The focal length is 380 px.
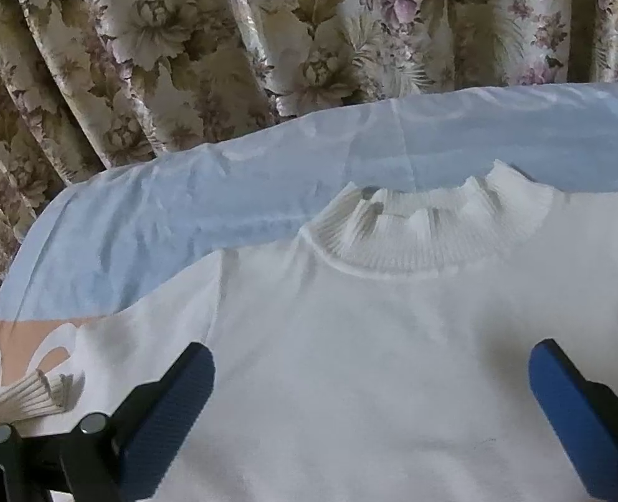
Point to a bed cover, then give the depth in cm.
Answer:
[270,220], 31.8 cm

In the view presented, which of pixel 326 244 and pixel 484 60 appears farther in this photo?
pixel 484 60

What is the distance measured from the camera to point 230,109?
2.181 ft

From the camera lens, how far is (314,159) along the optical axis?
0.358m

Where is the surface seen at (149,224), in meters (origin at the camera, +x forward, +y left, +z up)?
(0.366, 0.163, 0.025)

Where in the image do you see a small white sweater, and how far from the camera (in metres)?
(400,382), 0.192 metres

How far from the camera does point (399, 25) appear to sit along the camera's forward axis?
444 mm

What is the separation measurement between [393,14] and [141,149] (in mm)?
531

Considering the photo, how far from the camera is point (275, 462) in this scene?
0.182 metres

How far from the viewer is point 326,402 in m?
0.197

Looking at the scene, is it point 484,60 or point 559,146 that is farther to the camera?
point 484,60

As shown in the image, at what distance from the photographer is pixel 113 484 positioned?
5.5 centimetres

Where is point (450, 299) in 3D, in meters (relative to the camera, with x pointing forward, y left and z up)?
(0.216, -0.083, -0.029)

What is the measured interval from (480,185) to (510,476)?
206 millimetres

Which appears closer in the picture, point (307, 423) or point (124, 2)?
point (307, 423)

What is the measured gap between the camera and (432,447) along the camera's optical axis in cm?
16.4

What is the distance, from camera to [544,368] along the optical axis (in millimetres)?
92

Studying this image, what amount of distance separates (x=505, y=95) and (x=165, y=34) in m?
0.503

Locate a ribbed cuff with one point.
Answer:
(39, 392)

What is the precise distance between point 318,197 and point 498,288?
0.545ft
